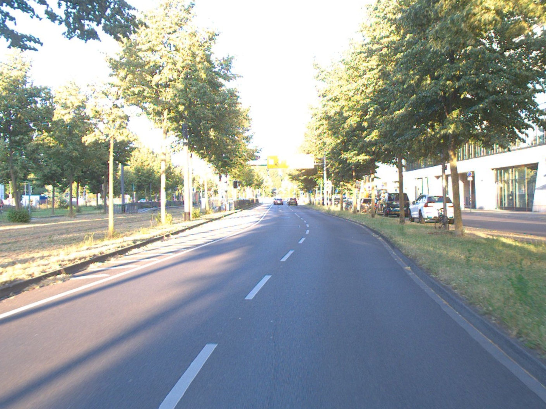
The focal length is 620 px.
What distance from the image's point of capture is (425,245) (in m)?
15.8

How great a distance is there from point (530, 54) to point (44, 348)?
61.2 feet

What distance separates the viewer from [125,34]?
12.8 meters

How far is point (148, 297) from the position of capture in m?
9.47

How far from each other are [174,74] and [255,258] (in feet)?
54.9

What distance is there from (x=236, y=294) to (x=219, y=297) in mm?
399

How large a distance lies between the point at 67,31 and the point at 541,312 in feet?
35.7

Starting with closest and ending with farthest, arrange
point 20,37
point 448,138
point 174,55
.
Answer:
1. point 20,37
2. point 448,138
3. point 174,55

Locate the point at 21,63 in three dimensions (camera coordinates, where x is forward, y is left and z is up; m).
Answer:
(41.37, 16.32, 8.75)

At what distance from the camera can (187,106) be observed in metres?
30.5

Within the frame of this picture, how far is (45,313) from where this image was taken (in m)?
8.17

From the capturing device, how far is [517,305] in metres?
6.91

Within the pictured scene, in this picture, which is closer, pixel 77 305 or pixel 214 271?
pixel 77 305

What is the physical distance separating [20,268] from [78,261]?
6.30 feet

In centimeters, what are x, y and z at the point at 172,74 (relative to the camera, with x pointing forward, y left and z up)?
(2976, 476, 584)

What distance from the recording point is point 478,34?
1046 cm

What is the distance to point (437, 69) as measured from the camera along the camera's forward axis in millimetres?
19921

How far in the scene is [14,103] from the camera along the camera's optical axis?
3881 cm

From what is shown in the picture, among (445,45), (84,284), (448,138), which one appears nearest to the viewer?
(445,45)

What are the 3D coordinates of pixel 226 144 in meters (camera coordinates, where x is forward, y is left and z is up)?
(42.04, 3.09, 3.83)

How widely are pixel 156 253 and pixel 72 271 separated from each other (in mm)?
4155

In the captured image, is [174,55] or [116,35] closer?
[116,35]

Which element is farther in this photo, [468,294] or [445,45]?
[445,45]
